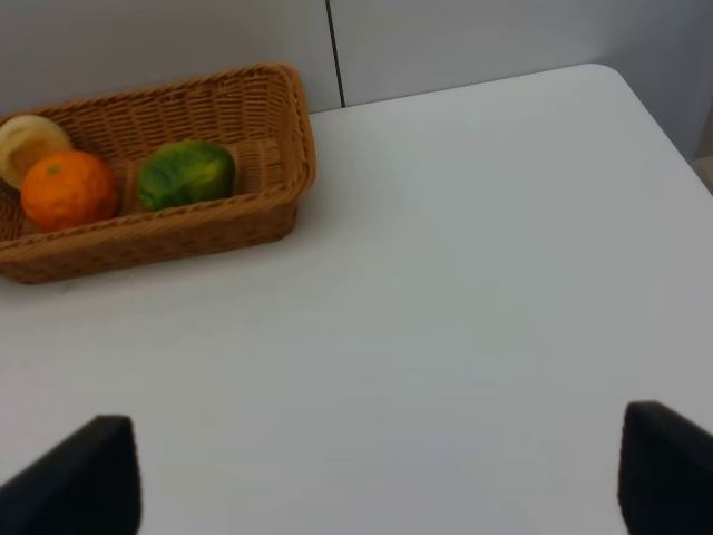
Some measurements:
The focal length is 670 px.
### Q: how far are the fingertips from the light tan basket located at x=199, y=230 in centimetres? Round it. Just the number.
42

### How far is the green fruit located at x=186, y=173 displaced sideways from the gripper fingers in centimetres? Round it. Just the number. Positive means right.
-14

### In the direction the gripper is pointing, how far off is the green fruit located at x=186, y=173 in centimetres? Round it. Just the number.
42

